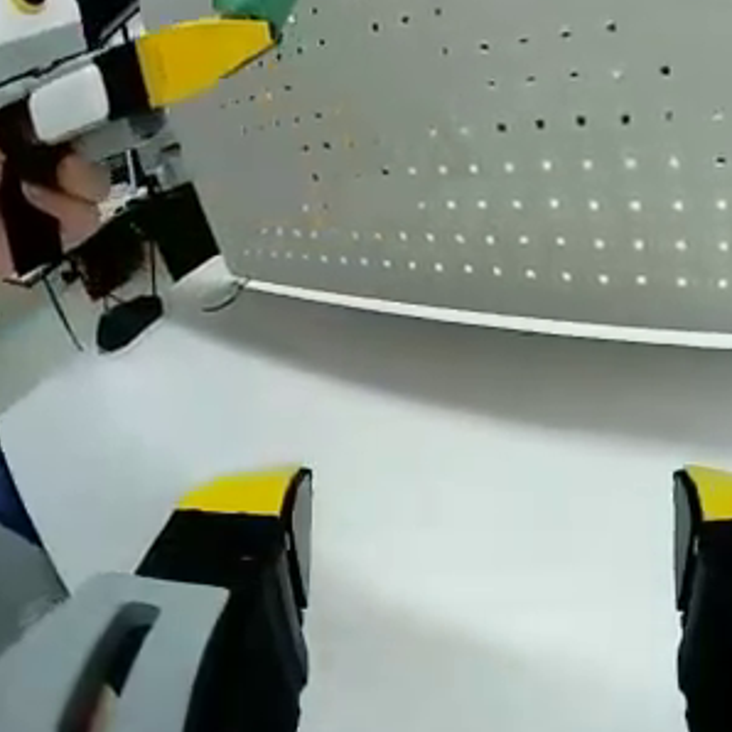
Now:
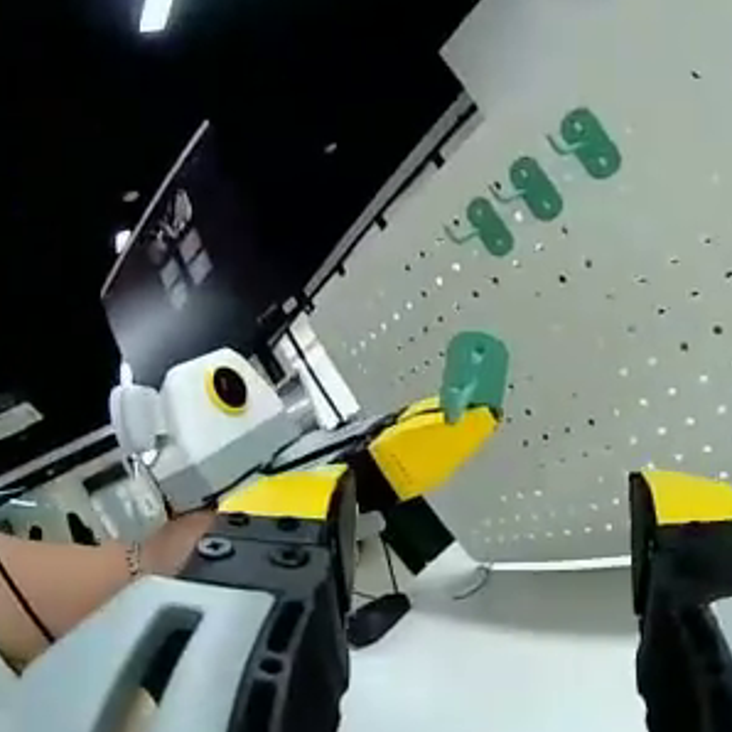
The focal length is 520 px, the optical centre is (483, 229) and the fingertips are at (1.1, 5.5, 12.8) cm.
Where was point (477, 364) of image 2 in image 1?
out of view
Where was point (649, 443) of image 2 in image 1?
[438, 211]
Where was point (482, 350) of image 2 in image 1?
out of view
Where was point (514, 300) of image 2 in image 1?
out of view
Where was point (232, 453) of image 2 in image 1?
[14, 51]
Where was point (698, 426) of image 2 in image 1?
[488, 212]
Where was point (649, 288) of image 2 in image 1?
[488, 55]
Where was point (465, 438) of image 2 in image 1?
[235, 46]
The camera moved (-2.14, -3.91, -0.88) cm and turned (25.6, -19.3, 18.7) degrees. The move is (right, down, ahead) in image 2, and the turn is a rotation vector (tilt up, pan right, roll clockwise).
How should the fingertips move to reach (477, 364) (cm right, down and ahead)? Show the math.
Same point in image 1: out of view, so can't triangulate
Depth by eye ~ 19.6 cm
Right of the camera = (x - centre x) * depth / focal length = (477 - 483) * 19.6 / 520 = -0.2 cm
Down from the camera = (y - centre y) * depth / focal length = (364 - 229) * 19.6 / 520 = 5.1 cm
Offset = (right, down, depth) - fingertips = (-0.2, 5.1, 19.6) - (1.1, 5.5, 12.8) = (-1.3, -0.4, 6.8) cm
Between the fingers? no
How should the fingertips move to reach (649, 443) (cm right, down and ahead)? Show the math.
Same point in image 1: (438, 211)
Lens distortion: too large to triangulate
Depth by eye ~ 34.1 cm
Right of the camera ~ 12.0 cm
Down from the camera ~ 15.5 cm
Offset = (right, down, depth) - fingertips = (12.0, 15.5, 34.1) - (1.1, 5.5, 12.8) = (10.9, 10.0, 21.3) cm
Between the fingers? no
